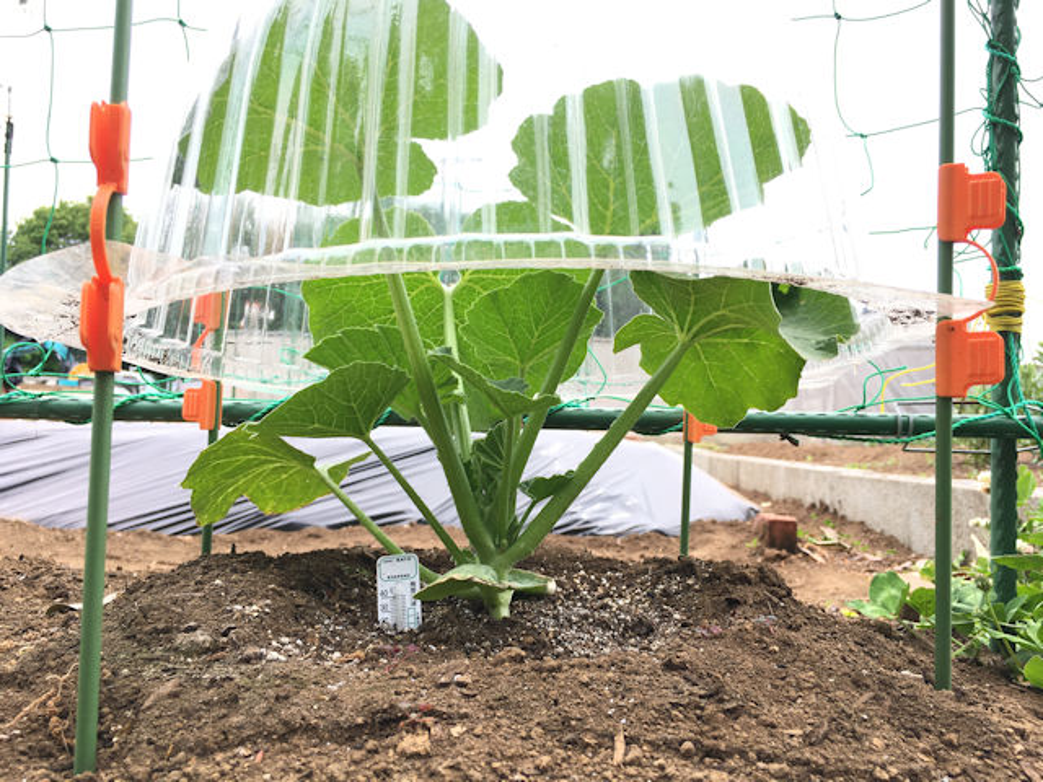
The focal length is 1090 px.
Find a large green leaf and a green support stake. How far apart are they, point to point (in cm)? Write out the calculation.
Large green leaf: at (654, 165), depth ≈ 59.6 cm
Green support stake: at (212, 440), depth ≈ 97.5 cm
Offset across the image ≈ 38.7 cm
Depth offset = 97.5 − 59.6 = 37.9 cm
Straight-line distance = √(offset across the image² + depth offset²) = √(38.7² + 37.9²) = 54.2 cm
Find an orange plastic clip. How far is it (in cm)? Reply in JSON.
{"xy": [103, 279], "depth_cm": 59.4}
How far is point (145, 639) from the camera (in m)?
0.700
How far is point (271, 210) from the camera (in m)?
0.588
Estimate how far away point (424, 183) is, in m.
0.592
